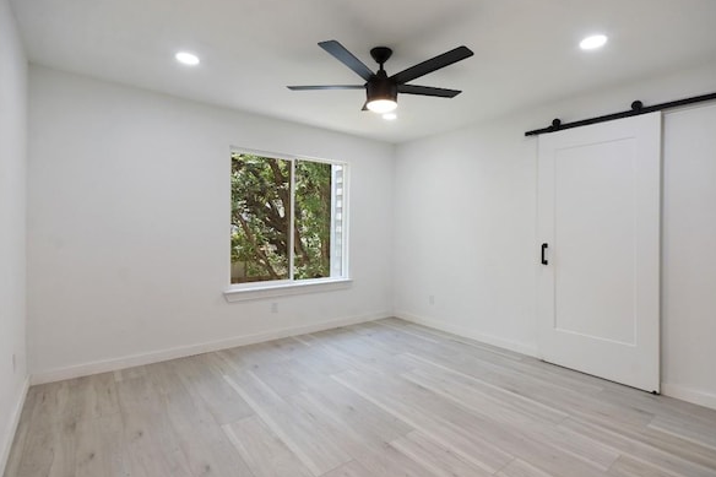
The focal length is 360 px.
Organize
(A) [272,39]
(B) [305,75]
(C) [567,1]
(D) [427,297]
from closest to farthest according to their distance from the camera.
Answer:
1. (C) [567,1]
2. (A) [272,39]
3. (B) [305,75]
4. (D) [427,297]

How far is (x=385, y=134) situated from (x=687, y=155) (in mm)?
3123

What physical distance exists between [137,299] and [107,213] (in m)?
0.83

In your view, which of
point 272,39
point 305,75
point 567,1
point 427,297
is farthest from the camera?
point 427,297

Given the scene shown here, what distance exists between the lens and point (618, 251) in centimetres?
311

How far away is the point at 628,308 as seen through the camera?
3.06 meters

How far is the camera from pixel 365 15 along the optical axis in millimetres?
2151

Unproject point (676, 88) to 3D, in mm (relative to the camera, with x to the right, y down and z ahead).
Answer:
(2545, -1195, 2815)

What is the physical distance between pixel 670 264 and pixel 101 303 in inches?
190

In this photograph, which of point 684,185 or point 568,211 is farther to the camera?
point 568,211

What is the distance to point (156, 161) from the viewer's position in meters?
3.53

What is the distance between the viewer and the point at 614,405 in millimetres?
2718

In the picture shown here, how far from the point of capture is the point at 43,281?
3.04m

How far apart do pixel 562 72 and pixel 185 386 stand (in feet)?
13.1

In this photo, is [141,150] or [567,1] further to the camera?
[141,150]

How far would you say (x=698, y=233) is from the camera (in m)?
2.73

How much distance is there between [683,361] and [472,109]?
2858 mm

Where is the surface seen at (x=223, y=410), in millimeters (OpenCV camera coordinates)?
(-956, 1225, 2625)

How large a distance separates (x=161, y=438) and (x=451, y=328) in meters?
3.34

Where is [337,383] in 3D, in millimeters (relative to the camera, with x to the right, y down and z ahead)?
(-169, 1228, 3094)

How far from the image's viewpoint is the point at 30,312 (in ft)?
9.79

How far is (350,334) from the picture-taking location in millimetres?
4516

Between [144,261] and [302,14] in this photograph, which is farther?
[144,261]
